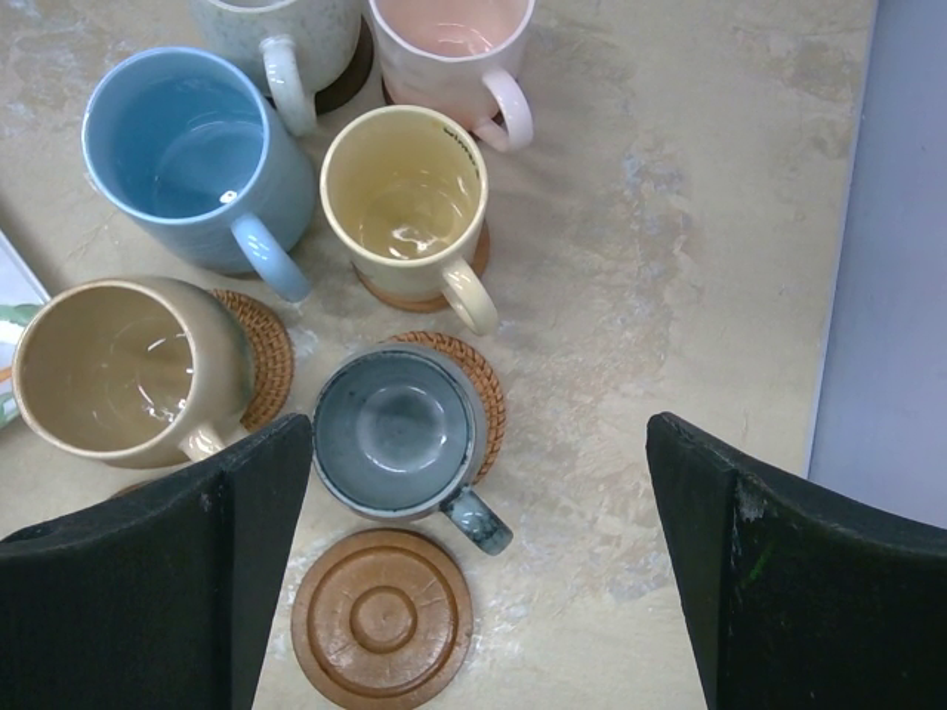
A scan reads the image's pixels row by row starting from the top. Which does it reach first, the yellow cup @ (x=403, y=193) or the tan cup @ (x=111, y=370)? The yellow cup
If a line-scan sensor read this frame column by column starting from the left edge, which would it capture first, the grey-blue cup @ (x=397, y=429) or the tan cup @ (x=111, y=370)? The tan cup
Quick one: tapping the yellow cup @ (x=403, y=193) to move it farther from the tan cup @ (x=111, y=370). left or right side, as seen in the image? Left
